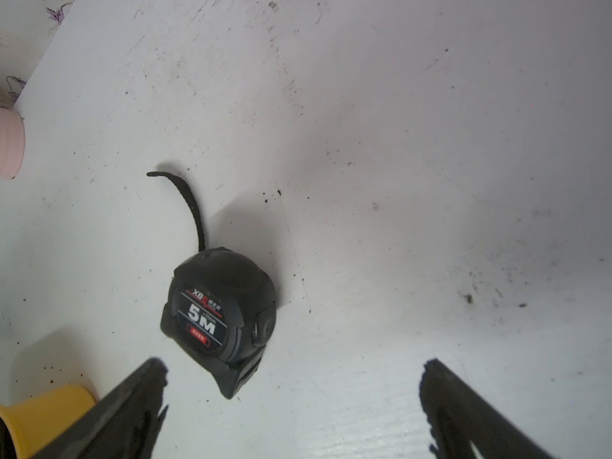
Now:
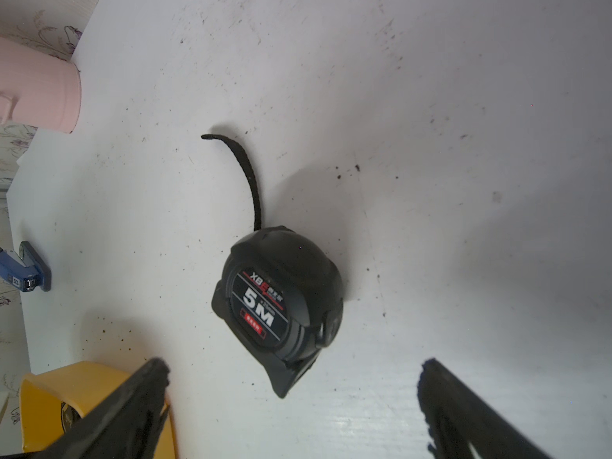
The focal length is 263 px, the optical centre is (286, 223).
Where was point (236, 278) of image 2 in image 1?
[180, 297]
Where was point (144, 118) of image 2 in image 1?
[92, 161]
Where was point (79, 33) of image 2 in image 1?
[22, 82]
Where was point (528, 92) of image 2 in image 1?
[385, 130]
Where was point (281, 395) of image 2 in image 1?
[229, 396]
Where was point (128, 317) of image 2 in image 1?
[80, 360]
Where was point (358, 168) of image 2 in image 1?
[279, 192]
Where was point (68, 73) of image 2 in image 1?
[11, 121]
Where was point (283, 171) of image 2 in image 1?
[221, 200]
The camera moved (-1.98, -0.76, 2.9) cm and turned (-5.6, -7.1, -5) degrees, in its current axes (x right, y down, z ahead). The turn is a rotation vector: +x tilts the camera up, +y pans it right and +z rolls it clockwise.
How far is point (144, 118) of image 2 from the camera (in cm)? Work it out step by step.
In image 1: (92, 161)
Lens distortion: small, but non-square pixels can throw off triangulation
Estimated depth ≈ 26.6 cm
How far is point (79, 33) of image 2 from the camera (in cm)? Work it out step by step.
In image 1: (22, 82)
Lens distortion: small, but non-square pixels can throw off triangulation
Estimated depth ≈ 38.1 cm
